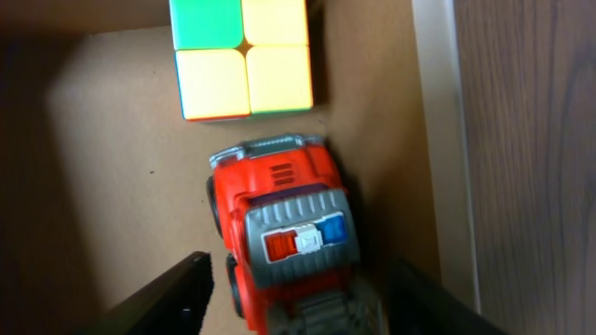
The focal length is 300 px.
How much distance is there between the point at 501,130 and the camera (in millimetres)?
210

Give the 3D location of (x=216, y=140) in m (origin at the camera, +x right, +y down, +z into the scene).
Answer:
(-0.043, -0.014, 0.164)

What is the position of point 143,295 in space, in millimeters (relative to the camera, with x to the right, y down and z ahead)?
(-35, 30, 70)

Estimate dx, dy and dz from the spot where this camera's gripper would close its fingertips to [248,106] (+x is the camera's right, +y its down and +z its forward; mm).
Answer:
(-18, -58, 22)

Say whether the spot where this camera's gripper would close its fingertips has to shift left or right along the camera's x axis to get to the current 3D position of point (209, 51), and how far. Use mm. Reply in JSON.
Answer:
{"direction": "left", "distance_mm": 31}

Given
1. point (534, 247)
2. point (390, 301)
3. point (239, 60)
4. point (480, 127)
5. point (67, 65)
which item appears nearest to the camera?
point (390, 301)

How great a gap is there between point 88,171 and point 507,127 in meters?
0.26

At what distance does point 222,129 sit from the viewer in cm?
16.3

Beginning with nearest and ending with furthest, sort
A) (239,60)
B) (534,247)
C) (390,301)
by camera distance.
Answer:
(390,301), (239,60), (534,247)

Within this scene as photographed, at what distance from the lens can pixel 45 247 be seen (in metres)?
0.15

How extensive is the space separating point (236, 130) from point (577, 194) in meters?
0.27

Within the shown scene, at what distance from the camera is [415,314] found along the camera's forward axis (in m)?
0.07

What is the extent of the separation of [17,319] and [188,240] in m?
0.09

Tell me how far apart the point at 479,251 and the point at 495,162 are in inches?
2.57

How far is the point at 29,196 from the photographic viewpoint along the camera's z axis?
5.71 inches

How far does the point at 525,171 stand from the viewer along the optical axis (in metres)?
0.22

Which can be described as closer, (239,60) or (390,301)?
(390,301)

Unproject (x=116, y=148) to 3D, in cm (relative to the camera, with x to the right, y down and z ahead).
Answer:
(-9.1, -0.9, 15.2)

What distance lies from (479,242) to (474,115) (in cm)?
9.1

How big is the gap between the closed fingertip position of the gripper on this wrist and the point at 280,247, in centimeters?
1.2

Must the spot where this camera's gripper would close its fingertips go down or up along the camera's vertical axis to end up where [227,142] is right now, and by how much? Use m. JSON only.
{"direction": "up", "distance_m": 0.048}

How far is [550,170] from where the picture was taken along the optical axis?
0.23 meters

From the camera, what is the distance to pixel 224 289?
6.75 inches

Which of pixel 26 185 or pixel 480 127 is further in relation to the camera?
pixel 480 127

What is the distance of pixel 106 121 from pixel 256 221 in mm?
103

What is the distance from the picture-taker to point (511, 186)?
21.8cm

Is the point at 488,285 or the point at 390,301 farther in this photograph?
the point at 488,285
